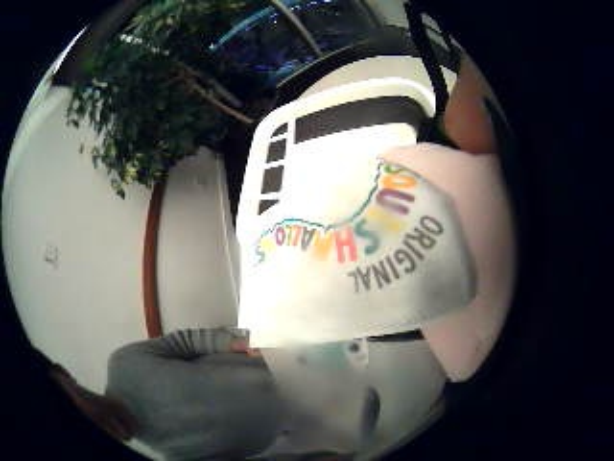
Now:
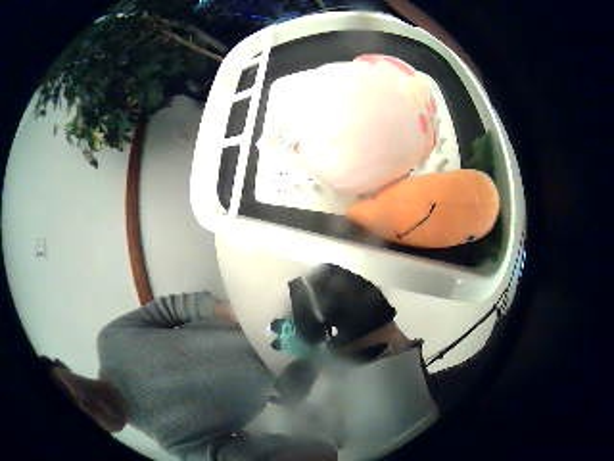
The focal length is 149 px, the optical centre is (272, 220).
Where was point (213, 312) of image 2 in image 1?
[230, 347]
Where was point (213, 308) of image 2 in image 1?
[230, 343]
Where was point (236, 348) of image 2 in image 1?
[254, 381]
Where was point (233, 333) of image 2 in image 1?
[250, 367]
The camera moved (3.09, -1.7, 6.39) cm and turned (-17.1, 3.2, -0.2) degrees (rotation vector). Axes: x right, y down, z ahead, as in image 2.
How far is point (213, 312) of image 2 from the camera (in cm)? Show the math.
Same point in image 1: (230, 347)
Lens distortion: too large to triangulate
Depth by eye ≈ 43.4 cm
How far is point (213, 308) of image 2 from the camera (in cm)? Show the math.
Same point in image 1: (230, 343)
Lens distortion: too large to triangulate
Depth by eye ≈ 44.0 cm
